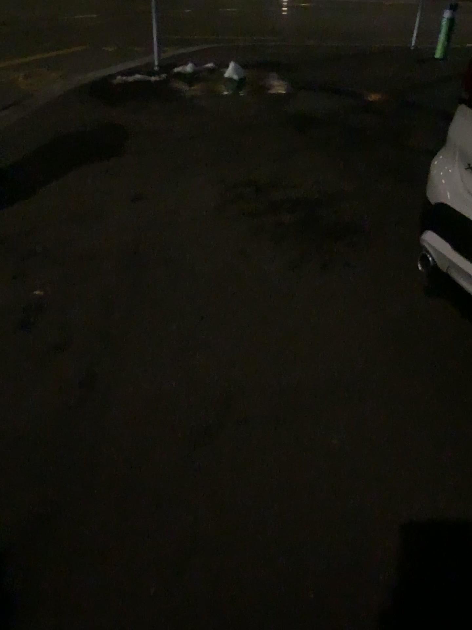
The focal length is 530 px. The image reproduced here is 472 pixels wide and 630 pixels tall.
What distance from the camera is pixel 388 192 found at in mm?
3578

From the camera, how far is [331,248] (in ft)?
9.34

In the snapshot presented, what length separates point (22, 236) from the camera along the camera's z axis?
2773 mm

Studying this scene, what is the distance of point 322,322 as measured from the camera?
2264mm

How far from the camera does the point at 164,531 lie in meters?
1.41

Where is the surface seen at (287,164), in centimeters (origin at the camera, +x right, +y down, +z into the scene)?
(39, -107, 394)

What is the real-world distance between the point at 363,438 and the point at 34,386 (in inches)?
45.1

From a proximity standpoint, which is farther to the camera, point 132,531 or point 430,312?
point 430,312

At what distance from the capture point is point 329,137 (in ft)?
14.9

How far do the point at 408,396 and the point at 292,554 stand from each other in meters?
0.78

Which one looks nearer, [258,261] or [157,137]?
[258,261]

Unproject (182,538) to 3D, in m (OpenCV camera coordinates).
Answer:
(-0.14, 0.61, 1.39)

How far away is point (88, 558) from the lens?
4.39ft

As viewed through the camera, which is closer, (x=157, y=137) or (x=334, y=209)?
(x=334, y=209)

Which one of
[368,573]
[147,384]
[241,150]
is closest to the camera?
[368,573]

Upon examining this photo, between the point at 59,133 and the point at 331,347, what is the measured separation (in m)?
3.28

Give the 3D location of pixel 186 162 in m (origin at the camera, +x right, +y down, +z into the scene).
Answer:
(-0.35, -1.07, 3.86)

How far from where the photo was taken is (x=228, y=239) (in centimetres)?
287

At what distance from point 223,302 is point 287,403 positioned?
66 cm

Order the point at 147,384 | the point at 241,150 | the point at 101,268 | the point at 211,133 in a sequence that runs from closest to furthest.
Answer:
the point at 147,384
the point at 101,268
the point at 241,150
the point at 211,133

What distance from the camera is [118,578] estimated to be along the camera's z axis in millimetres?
1298

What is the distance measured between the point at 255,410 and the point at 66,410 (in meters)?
0.64

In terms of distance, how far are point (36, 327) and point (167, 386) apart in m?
0.64
